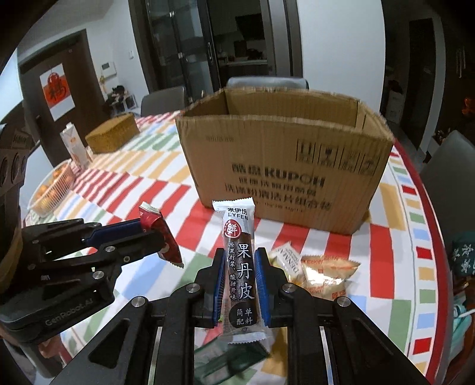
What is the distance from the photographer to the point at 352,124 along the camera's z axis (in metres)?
0.23

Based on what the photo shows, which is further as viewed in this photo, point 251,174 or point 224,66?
point 224,66

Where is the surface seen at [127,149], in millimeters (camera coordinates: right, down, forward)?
(-395, -193, 537)

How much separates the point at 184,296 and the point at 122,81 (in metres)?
2.52

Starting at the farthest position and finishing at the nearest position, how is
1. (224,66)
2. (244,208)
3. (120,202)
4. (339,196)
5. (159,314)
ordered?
1. (224,66)
2. (120,202)
3. (339,196)
4. (244,208)
5. (159,314)

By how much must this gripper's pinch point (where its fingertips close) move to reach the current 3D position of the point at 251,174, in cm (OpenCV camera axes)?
(1.2, -7.0, 7.3)

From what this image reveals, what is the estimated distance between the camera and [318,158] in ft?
0.51

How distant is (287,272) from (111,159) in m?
0.64

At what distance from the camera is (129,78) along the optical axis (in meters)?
1.46

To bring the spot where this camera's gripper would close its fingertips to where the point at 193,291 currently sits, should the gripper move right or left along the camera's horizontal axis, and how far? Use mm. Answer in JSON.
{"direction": "left", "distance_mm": 22}

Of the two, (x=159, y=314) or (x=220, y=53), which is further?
(x=220, y=53)

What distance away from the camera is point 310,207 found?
0.682ft

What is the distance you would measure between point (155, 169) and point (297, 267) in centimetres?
37.9

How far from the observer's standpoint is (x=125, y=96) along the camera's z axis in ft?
5.03

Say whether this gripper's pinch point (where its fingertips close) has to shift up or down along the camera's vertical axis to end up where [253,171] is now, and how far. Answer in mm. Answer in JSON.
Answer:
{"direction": "up", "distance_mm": 73}

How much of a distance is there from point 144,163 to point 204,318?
0.47 meters

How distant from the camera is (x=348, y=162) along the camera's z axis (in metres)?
0.14

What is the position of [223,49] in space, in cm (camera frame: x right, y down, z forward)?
(-35.2, -319.0, 275.7)

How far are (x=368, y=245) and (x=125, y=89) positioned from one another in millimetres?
2537

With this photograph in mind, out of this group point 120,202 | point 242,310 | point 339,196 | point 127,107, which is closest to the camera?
point 242,310

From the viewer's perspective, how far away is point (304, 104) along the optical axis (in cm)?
24.4

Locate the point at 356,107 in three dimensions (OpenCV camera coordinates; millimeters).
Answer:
(179, -148, 208)

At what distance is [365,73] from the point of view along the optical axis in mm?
766

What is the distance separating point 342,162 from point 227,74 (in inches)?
145.02

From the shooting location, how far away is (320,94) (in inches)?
8.76

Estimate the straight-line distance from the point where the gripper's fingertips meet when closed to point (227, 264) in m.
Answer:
0.02

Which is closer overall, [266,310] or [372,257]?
[266,310]
